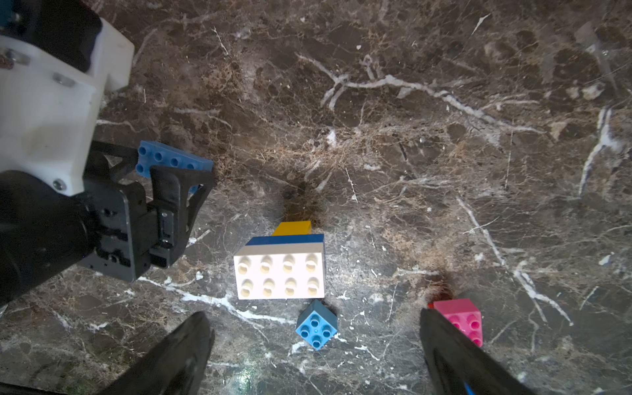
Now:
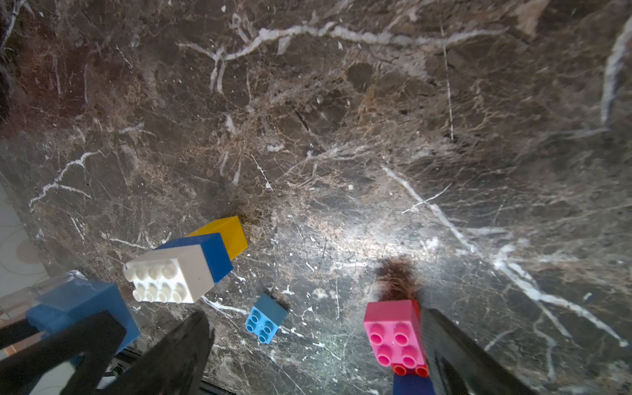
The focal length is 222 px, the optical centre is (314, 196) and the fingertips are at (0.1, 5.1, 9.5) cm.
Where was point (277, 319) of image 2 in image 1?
[332, 323]
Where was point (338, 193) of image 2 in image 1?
[418, 212]
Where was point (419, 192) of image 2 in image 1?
[478, 219]
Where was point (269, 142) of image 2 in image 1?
[367, 161]
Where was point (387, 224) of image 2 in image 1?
[450, 241]
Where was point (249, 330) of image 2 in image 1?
[301, 336]
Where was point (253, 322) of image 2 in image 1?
[311, 327]
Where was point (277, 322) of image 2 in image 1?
[334, 325]
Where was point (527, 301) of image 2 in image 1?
[528, 298]
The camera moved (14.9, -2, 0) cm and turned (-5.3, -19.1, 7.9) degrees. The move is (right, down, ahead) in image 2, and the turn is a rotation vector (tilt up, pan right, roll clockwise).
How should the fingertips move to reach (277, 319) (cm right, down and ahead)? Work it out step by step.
Same point in image 1: (332, 323)
Lens distortion: small
Without the rotation = (332, 323) rotated by (5.3, 19.1, -7.9) degrees = (426, 299)
Parallax in x = 426 - 277 = 149 px
Pixels from centre = 426 - 314 = 112 px
Depth = (focal length * move right - pixels from centre * move ahead) / parallax = (222 * 14.9 - 112 * 0) / 149 = (3307.8 - 0) / 149 = 3307.8 / 149 = 22.2 cm
Right of the camera: about -3.8 cm
Down from the camera: about 11.5 cm
From the fingertips = (right, down, depth) - fingertips = (-3.8, 11.5, 22.2) - (0.1, 5.1, 9.5) = (-3.9, 6.4, 12.7) cm
Between the fingers? no
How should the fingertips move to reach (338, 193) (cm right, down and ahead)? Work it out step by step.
Same point in image 1: (418, 212)
Lens distortion: small
Without the rotation = (418, 212) rotated by (5.3, 19.1, -7.9) degrees = (530, 168)
Parallax in x = 530 - 338 = 192 px
Pixels from centre = 530 - 314 = 216 px
Depth = (focal length * move right - pixels from centre * move ahead) / parallax = (222 * 14.9 - 216 * 0) / 192 = (3307.8 - 0) / 192 = 3307.8 / 192 = 17.2 cm
Right of the camera = (x - centre x) * depth / focal length = (338 - 314) * 17.2 / 222 = 1.9 cm
Down from the camera = (y - centre y) * depth / focal length = (193 - 196) * 17.2 / 222 = -0.2 cm
From the fingertips = (right, down, depth) - fingertips = (1.9, -0.2, 17.2) - (0.1, 5.1, 9.5) = (1.8, -5.3, 7.7) cm
Between the fingers? no
